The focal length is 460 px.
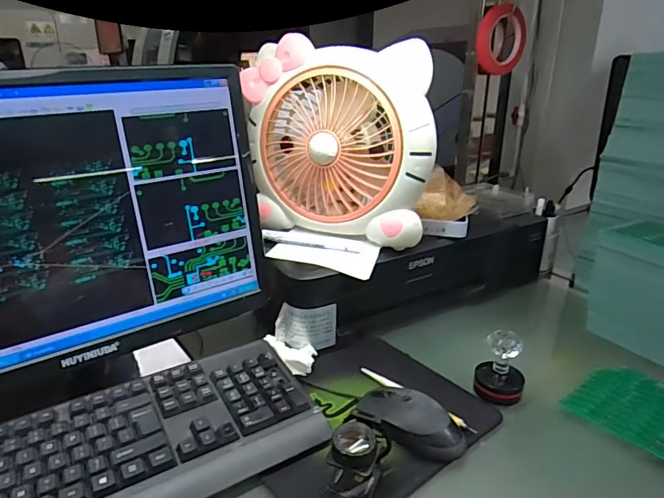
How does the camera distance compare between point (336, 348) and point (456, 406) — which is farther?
point (336, 348)

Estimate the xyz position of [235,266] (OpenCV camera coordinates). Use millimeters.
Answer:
(-121, 21, 570)

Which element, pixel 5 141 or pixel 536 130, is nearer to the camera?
pixel 5 141

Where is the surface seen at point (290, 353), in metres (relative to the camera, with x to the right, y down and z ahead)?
(-0.052, 0.129, 0.573)

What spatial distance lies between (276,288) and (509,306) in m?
0.396

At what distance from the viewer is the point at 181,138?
50.6 cm

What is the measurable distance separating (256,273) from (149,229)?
0.144 m

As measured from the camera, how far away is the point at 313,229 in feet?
2.188

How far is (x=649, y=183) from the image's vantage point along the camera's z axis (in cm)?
67.1

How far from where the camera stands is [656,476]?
44.3 cm

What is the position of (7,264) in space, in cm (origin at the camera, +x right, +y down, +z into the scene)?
(-31.0, 1.5, 43.0)

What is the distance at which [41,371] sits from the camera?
1.740ft

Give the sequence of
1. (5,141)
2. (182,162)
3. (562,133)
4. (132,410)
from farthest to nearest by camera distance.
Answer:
(562,133)
(182,162)
(132,410)
(5,141)

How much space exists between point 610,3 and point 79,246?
6.414 ft

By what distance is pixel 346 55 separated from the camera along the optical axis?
583mm

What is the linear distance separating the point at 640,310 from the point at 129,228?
629 mm

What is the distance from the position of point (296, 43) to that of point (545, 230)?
0.508 meters

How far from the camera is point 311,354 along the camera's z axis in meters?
0.582

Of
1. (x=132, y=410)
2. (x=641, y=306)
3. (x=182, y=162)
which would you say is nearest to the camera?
(x=132, y=410)

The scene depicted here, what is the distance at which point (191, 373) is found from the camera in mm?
506

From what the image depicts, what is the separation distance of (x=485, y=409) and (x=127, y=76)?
20.38 inches

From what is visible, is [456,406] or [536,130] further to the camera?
[536,130]

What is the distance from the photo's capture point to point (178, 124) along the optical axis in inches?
19.76
